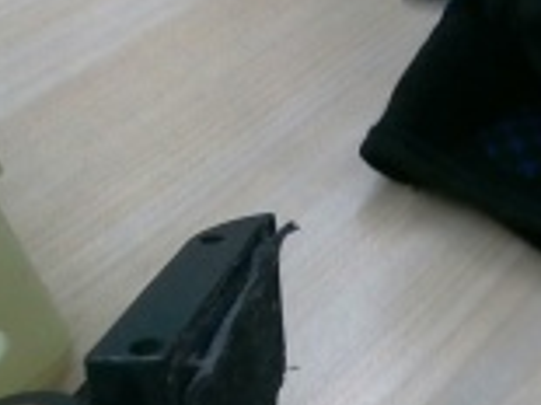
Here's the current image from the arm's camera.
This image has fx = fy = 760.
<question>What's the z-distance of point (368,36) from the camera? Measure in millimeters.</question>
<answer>~207 millimeters</answer>
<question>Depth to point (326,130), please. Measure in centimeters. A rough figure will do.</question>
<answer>~19 centimeters</answer>
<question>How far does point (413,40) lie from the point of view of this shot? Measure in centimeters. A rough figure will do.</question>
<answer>~20 centimeters</answer>
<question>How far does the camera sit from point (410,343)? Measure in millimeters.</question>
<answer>~153 millimeters</answer>
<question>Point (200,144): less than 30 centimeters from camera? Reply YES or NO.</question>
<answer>YES</answer>
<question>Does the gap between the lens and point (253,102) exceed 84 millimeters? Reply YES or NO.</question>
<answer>YES</answer>
